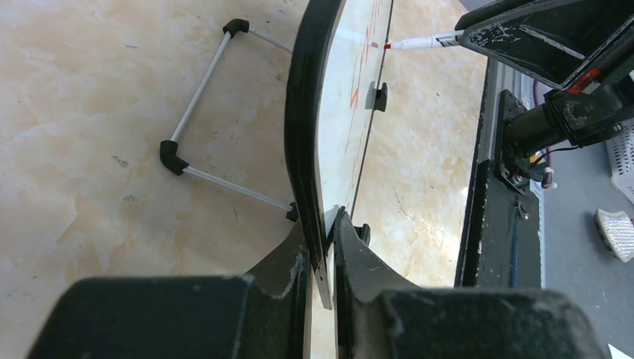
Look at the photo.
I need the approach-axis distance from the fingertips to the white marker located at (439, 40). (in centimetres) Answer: About 14 centimetres.
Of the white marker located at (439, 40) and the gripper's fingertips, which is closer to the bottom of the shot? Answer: The gripper's fingertips are nearer the bottom of the shot than the white marker located at (439, 40).
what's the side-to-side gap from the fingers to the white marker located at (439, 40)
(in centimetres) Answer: Probably 8 centimetres to the right.
